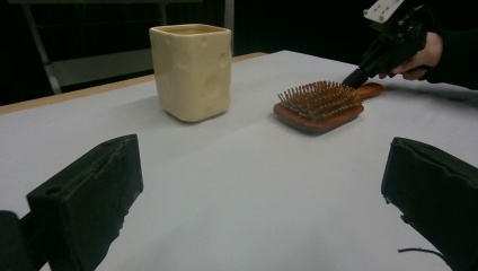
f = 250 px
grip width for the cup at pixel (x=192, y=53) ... 0.097 meters
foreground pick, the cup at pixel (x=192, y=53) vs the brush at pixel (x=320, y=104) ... The cup
